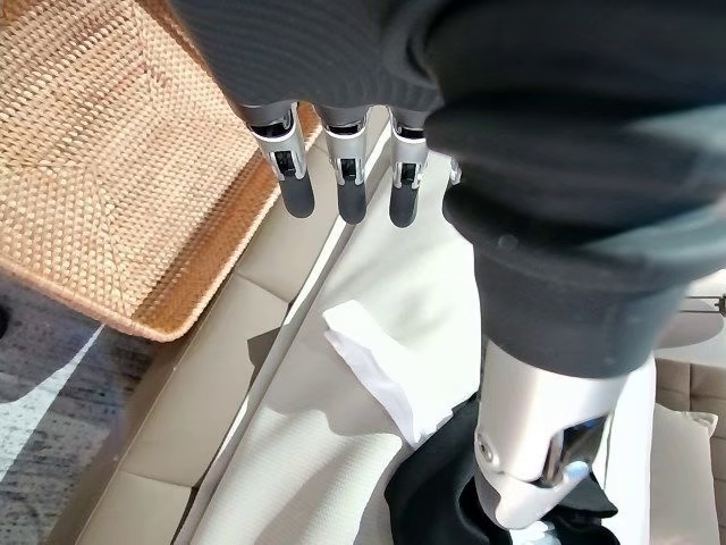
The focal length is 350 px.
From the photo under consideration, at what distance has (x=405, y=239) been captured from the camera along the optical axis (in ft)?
1.49

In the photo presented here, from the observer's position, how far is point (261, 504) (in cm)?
34.0

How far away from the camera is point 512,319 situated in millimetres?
63

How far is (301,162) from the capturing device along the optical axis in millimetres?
144

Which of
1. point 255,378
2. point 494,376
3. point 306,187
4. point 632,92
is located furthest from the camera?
point 255,378

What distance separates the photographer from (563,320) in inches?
2.26

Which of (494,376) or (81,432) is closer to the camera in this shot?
(494,376)

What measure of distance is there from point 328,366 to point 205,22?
1.172 feet

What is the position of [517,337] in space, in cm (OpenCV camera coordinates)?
(2.5, 0.8, 6.4)

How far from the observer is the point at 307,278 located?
47.3 centimetres

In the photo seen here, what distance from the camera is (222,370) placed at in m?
0.40

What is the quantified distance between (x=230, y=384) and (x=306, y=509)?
15.5 cm

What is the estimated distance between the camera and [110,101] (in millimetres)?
408

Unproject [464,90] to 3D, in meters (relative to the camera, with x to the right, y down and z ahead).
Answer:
(0.013, -0.030, 0.053)

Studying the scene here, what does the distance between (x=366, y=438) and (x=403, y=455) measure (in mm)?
39

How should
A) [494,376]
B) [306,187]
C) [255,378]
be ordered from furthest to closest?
[255,378], [306,187], [494,376]

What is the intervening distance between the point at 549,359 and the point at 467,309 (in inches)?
14.65

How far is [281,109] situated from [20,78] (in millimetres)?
439

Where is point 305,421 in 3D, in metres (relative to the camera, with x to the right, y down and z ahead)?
(-0.076, 0.135, 0.368)

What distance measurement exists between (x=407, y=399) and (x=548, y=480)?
0.971ft

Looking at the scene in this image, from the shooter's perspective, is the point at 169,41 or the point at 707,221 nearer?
the point at 707,221

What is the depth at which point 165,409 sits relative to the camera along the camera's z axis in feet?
1.20

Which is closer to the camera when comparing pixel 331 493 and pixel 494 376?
pixel 494 376
